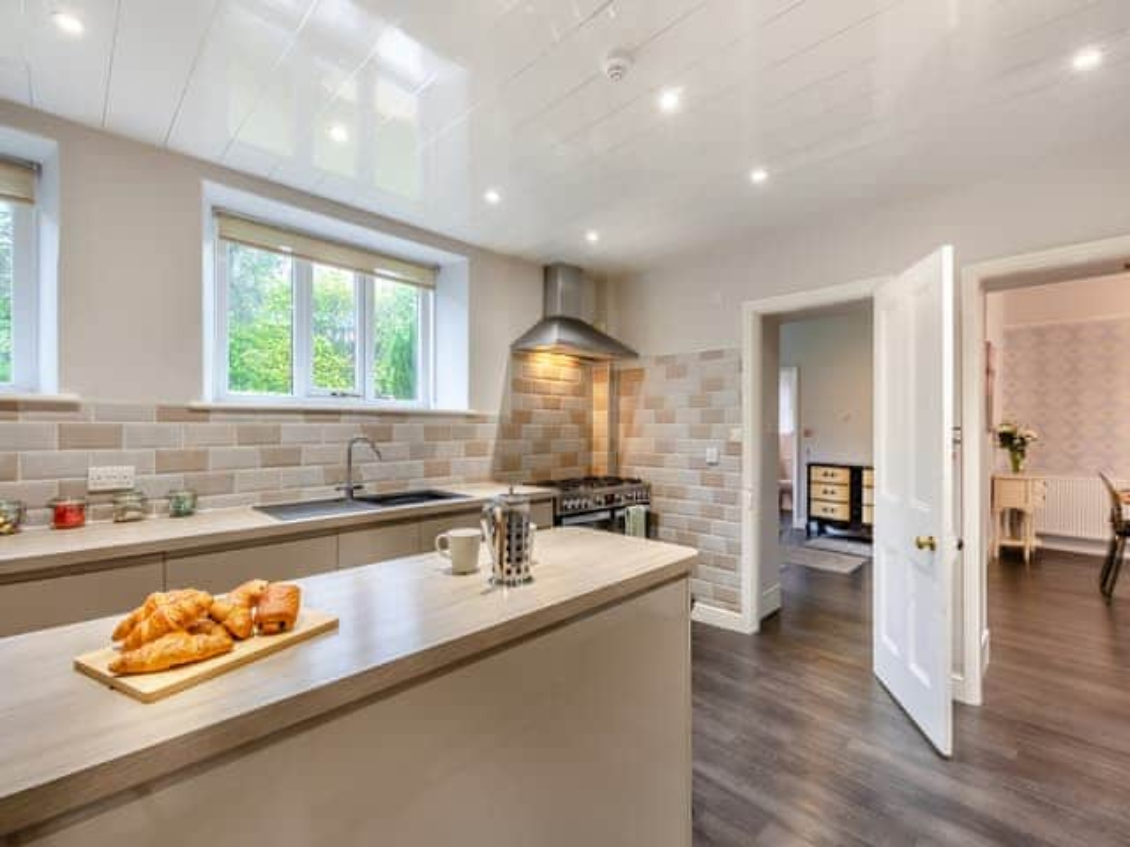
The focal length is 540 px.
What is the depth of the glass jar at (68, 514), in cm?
193.6
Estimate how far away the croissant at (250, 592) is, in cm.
97.4
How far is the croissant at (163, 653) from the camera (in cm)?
78.1
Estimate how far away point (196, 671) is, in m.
0.784
